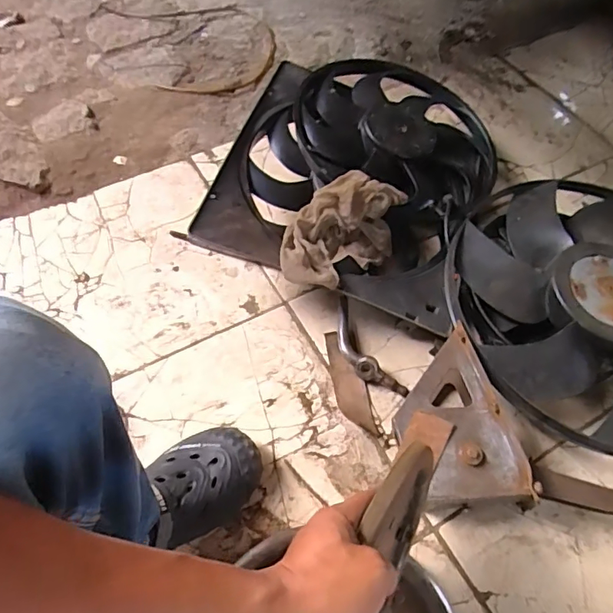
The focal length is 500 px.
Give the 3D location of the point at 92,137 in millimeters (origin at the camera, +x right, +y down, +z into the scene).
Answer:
(-407, -322, 974)

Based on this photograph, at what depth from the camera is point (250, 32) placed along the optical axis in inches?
45.10

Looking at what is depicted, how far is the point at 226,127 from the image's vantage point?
3.295ft

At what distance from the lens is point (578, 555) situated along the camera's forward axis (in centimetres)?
61.2

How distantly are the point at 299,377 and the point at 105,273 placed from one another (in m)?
0.365

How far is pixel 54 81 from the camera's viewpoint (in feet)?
3.440

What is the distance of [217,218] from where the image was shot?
2.450 feet

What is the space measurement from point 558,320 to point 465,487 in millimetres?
270

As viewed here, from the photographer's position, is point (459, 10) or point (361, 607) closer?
point (361, 607)

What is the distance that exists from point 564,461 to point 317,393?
1.163ft

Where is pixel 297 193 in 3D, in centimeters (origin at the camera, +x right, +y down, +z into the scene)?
(-1.4, -18.5, 83.2)

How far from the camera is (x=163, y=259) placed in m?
0.850

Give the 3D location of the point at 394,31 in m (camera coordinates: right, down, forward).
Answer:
(0.195, -0.608, 1.123)

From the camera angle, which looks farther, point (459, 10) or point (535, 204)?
point (459, 10)

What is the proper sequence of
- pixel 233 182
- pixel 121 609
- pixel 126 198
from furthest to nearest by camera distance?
pixel 126 198, pixel 233 182, pixel 121 609

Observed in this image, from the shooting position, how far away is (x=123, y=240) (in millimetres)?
867

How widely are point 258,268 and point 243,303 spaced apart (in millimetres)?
73

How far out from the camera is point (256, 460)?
0.637 m

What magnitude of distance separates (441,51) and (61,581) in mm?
1168

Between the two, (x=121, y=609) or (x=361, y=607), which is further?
(x=361, y=607)

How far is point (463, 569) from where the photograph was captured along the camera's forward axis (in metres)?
0.607

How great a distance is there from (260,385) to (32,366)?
1.581 ft

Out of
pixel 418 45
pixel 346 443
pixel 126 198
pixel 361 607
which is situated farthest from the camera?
pixel 418 45
